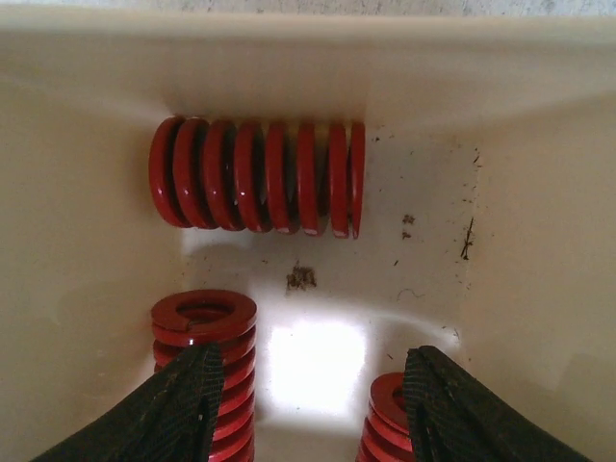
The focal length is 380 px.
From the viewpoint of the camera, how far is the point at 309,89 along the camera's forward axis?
2.94 inches

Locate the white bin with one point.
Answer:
(539, 241)

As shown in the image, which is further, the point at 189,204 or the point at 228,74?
the point at 189,204

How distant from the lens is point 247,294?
4.95 inches

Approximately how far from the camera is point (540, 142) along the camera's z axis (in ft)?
0.26

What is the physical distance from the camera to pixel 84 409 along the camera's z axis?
0.09 meters

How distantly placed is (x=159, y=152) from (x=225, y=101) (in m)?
0.02

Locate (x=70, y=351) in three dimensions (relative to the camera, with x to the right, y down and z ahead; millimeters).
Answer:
(-55, 26, 84)

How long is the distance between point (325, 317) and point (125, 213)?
0.07 m

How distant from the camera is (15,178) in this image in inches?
2.65

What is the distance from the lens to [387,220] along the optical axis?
0.378 feet

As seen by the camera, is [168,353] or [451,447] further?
[168,353]

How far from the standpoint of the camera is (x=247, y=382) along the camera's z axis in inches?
4.26

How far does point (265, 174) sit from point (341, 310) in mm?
54

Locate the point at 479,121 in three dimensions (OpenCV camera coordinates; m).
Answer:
(0.038, -0.026, 0.086)

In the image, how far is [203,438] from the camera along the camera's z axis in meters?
0.08

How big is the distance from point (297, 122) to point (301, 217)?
26mm

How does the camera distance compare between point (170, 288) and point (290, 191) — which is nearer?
point (290, 191)

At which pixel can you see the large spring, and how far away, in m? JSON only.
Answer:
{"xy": [258, 176], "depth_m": 0.092}
